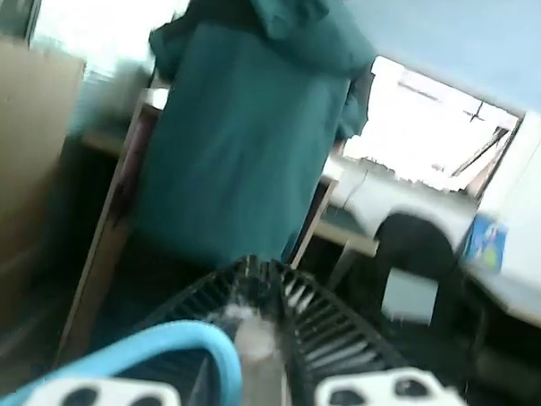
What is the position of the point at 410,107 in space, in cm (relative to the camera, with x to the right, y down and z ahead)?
(70.7, -47.9, 201.9)

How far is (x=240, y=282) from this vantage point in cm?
11.7

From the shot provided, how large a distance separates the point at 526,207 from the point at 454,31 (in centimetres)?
94.4

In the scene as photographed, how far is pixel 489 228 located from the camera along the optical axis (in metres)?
2.01

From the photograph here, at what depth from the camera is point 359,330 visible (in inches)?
3.75

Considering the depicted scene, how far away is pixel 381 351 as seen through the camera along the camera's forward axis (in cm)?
8.8

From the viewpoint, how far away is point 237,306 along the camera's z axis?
0.11 meters

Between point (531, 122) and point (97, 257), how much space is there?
2.00 m

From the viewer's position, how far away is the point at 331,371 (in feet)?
0.27

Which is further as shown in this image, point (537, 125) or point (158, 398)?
point (537, 125)

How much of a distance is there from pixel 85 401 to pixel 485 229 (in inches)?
88.24

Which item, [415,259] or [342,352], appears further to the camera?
[415,259]

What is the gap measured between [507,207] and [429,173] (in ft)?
1.39

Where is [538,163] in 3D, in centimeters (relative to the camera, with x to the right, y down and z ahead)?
(132.9, -19.7, 196.9)

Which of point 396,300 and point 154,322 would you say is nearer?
point 154,322

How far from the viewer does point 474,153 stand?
6.627ft

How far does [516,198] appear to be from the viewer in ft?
6.60

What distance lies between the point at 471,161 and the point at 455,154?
86 mm

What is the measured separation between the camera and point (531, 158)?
6.457 ft

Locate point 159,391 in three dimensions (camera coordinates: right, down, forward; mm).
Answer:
(-21, 35, 75)

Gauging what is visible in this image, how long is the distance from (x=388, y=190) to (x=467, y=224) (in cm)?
43.6
